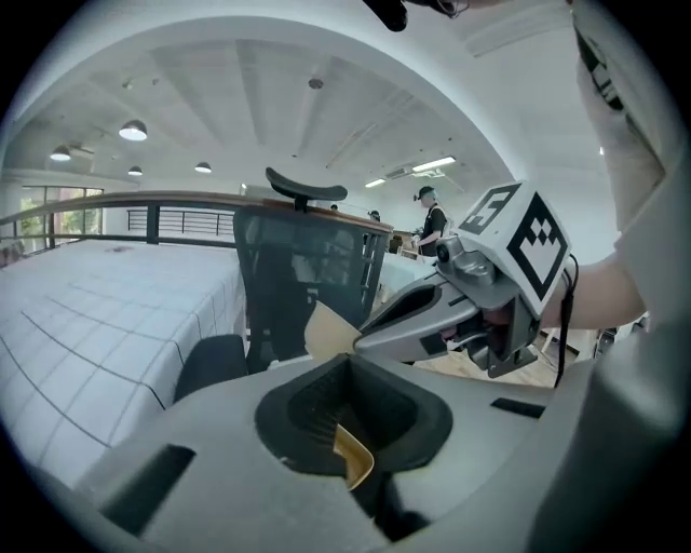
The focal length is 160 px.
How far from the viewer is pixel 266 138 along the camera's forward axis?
397.7 cm

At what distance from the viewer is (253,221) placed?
493mm

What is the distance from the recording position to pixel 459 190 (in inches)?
154.88

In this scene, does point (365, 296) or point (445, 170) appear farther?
point (445, 170)

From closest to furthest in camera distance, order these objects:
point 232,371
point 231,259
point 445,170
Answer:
point 232,371 < point 231,259 < point 445,170

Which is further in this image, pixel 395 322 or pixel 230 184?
pixel 230 184

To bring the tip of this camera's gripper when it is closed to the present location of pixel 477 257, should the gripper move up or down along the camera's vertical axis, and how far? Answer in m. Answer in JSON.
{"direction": "up", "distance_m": 0.067}

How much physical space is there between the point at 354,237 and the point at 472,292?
67.7 cm

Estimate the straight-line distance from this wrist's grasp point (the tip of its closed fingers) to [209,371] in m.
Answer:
0.199

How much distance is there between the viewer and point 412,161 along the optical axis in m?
3.955

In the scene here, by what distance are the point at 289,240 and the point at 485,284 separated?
1.883 ft

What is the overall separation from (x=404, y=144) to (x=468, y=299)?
4.849 meters

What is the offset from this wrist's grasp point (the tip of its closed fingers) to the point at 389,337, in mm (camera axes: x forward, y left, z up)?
(8, -25, 6)

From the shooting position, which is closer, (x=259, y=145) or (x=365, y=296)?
(x=365, y=296)

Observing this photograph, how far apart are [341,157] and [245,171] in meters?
3.339

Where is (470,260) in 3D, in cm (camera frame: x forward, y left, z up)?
(10.8, -9.5, 1.1)

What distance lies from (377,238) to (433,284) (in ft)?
3.009

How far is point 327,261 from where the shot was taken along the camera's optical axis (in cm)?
64.6

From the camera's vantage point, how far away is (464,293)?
102mm

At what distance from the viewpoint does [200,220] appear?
460.4cm

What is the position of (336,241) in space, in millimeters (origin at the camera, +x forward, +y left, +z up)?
(682, 42, 143)

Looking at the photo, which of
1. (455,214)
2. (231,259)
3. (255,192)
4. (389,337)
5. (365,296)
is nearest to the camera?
(389,337)

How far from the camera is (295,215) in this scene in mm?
596

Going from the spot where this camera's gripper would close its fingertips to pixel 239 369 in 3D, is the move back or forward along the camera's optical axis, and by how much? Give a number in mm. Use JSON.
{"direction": "forward", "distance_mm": 65}

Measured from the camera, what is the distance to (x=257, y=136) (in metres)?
3.832

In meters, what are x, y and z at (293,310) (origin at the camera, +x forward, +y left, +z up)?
(0.540, 0.182, -0.122)

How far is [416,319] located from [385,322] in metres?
0.050
